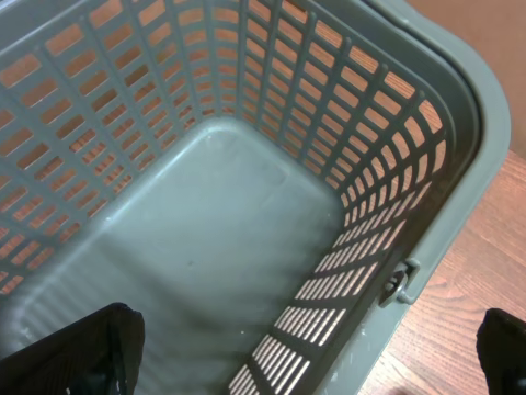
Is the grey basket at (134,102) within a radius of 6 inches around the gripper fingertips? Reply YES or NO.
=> NO
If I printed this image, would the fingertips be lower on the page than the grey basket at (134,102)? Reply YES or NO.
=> YES
